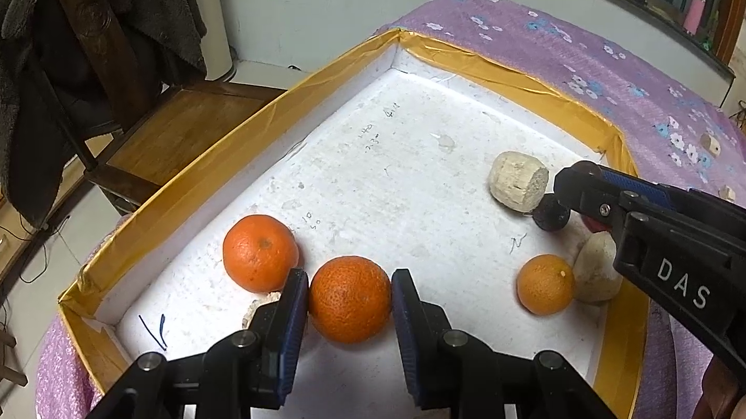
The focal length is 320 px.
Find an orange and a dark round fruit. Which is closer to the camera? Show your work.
Orange: pixel (351, 289), depth ~ 11.0 cm
Dark round fruit: pixel (551, 216), depth ~ 16.0 cm
Compare the depths: 11.0 < 16.0
Closer to the camera: orange
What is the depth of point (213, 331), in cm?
12.4
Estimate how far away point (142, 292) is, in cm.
13.0
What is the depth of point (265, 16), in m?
1.534
